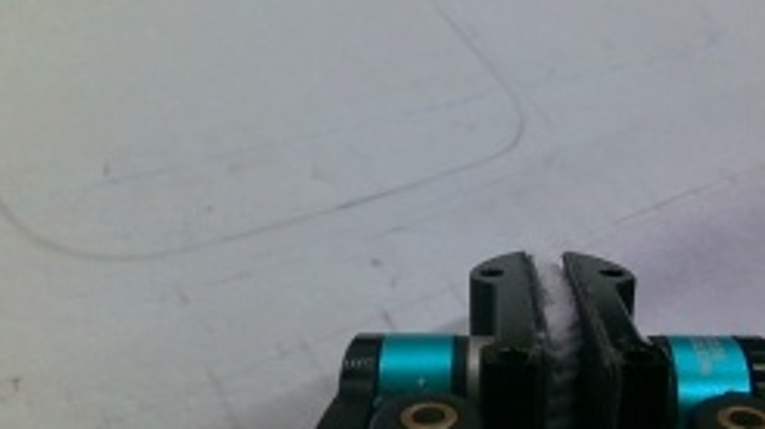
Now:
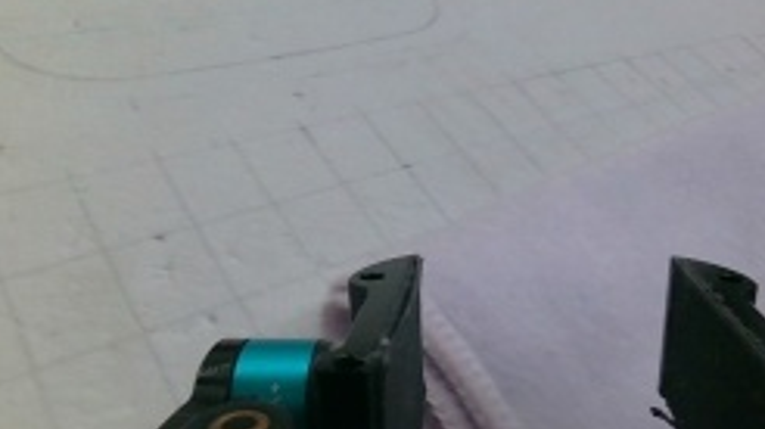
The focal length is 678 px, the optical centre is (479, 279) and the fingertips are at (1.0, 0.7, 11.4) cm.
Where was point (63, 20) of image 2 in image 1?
[90, 165]
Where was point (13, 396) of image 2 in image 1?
out of view
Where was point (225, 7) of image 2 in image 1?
[282, 133]
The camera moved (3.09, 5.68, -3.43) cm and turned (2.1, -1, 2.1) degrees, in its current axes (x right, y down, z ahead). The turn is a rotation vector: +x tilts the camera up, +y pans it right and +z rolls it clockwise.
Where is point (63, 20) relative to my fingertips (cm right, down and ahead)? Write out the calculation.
Match in image 1: (90, 165)
Lens distortion: small
Corrected for the turn = (90, 165) rotated by (-2.1, 1, -2.1) degrees = (104, 205)
Parallax in y = 205 − 20 = 185 px
Pixels from centre = 205 − 279 = -74 px
Depth = (focal length × move down − pixels from centre × move ahead) ÷ parallax = (678 × 5.68 − (-74) × (-3.43)) ÷ 185 = (3851.04 − 253.82) ÷ 185 = 3597.22 ÷ 185 = 19.4 cm
Right of the camera ≈ -12.0 cm
Down from the camera ≈ -7.6 cm
From the fingertips = (right, down, depth) − fingertips = (-12.0, -7.6, 19.4) − (1.0, 0.7, 11.4) = (-13.0, -8.3, 8.0) cm
Between the fingers? no
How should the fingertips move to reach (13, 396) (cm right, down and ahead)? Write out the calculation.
Match in image 1: out of view, so can't triangulate
Estimated depth ≈ 12.2 cm
Right of the camera = (x − centre x) × depth ÷ focal length = (13 − 479) × 12.2 ÷ 678 = -8.4 cm
Down from the camera = (y − centre y) × depth ÷ focal length = (396 − 279) × 12.2 ÷ 678 = 2.1 cm
From the fingertips = (right, down, depth) − fingertips = (-8.4, 2.1, 12.2) − (1.0, 0.7, 11.4) = (-9.4, 1.4, 0.8) cm
Between the fingers? no
